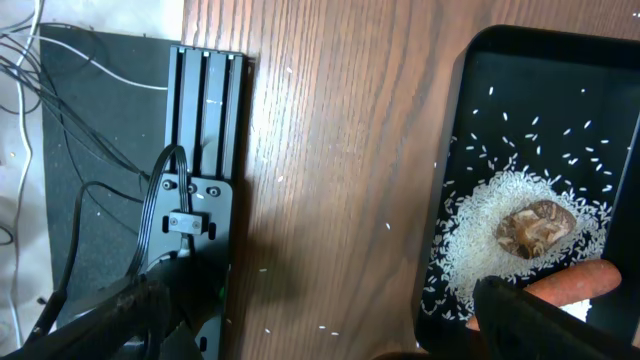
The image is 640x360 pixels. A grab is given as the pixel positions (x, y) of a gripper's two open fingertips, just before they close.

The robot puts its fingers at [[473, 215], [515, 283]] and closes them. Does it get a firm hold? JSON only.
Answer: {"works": false, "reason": "slips"}

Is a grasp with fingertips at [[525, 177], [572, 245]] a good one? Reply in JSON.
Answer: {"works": true}

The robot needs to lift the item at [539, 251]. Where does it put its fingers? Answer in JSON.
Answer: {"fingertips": [[494, 201], [551, 256]]}

